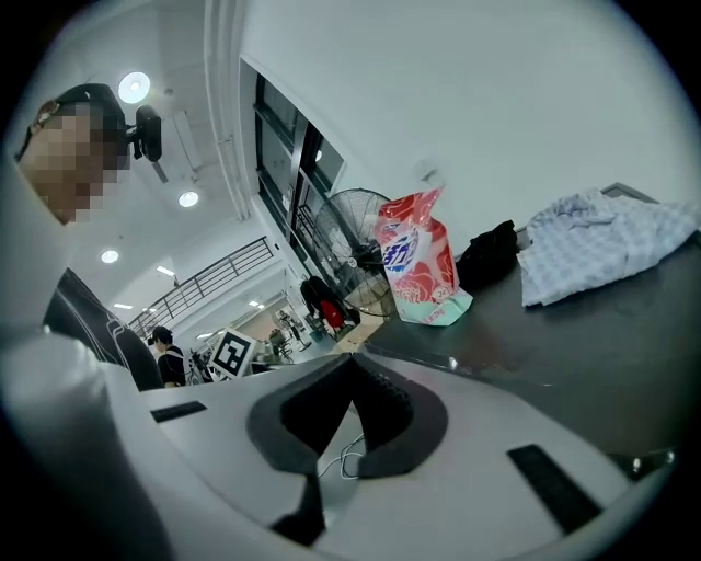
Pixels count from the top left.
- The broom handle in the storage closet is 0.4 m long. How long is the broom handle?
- 0.4 m
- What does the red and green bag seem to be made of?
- It seems to be made of glossy, flexible plastic.
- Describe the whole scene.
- A wide fisheye view looks past a gripper's dark jaws to a dark tabletop holding a red and green plastic bag, a crumpled black item and a folded checked shirt. Behind the table are a large fan, tall windows and a white wall. On the left, a person with a blurred face and dark headgear stands close by, with another person and a railed upper level farther back in the bright room.
- What distance separates the pouch @ (x=422, y=264) from the camera?
- 0.26 m.
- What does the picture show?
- It shows a gripper's view of a dark table with a plastic bag and clothing on it, in a large bright room with people on the left.
- Let me know the depth of pixel (x=288, y=132).
- 2.07 m.
